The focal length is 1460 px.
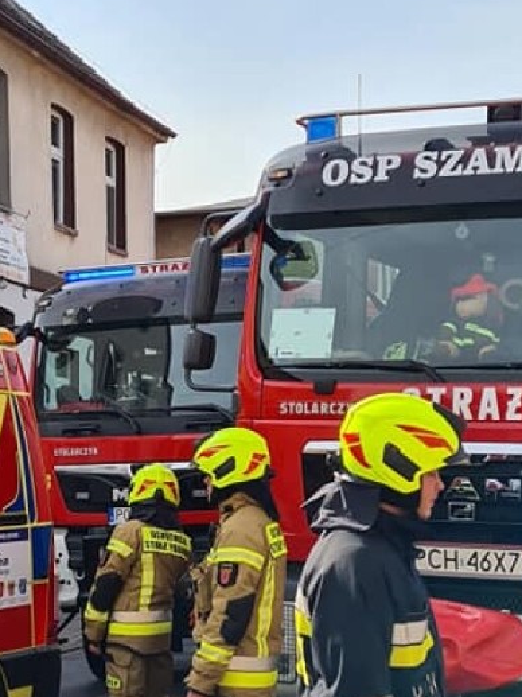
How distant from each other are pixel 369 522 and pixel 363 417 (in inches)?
10.7

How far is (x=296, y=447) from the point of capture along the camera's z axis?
663 centimetres

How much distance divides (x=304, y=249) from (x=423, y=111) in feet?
2.72

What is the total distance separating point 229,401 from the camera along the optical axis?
1100 centimetres

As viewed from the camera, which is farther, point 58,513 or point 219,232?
point 58,513

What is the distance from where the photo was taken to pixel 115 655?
6.81 meters

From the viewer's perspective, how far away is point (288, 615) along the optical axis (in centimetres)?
620

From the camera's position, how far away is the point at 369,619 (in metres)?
3.44

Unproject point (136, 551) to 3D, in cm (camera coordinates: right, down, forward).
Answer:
(-58, 94, 677)

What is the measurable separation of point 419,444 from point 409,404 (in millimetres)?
121

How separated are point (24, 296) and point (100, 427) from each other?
10315mm

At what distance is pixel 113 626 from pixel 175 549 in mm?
464

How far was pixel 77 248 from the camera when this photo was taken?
2301cm

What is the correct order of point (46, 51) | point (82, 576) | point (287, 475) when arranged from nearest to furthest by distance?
point (287, 475) < point (82, 576) < point (46, 51)

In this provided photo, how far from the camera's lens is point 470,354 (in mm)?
6322

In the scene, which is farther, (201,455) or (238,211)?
(238,211)

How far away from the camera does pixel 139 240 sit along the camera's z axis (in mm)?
25482

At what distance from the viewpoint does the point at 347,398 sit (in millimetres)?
6474

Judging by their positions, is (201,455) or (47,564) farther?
(47,564)

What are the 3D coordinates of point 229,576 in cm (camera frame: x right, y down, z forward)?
(-12, 85, 540)

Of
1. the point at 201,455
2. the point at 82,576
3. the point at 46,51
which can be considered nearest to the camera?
the point at 201,455

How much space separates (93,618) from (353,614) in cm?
359

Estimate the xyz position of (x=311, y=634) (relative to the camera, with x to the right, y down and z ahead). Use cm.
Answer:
(12, 70, 354)
